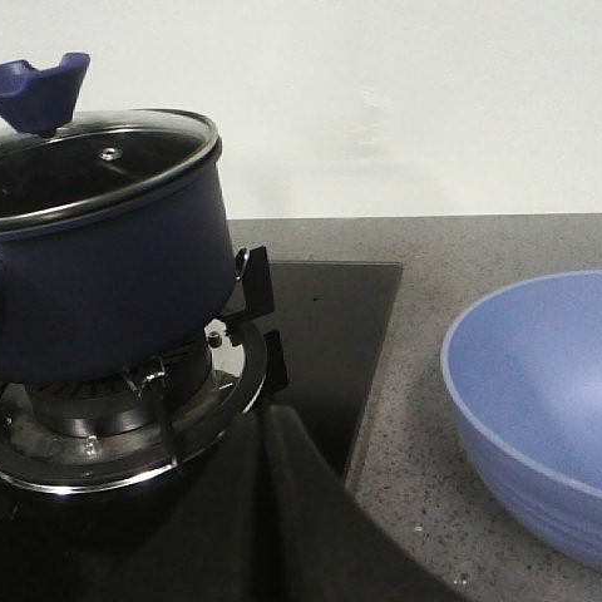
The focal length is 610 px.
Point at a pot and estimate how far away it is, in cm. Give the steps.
Pixel: (69, 245)
Endpoints: (48, 69), (48, 381)
Size in pixels = 381 − 69 = 312 px
Actual size ≈ 14.2 cm
Distance from the camera = focal length × actual size / size in pixels = 610 × 14.2 / 312 = 27.8 cm
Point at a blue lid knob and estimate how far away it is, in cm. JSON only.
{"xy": [33, 99], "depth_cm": 28.2}
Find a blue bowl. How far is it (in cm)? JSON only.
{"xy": [554, 360], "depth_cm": 30.1}
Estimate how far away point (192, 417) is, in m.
0.34
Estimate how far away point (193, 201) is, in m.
0.29
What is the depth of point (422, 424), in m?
0.33
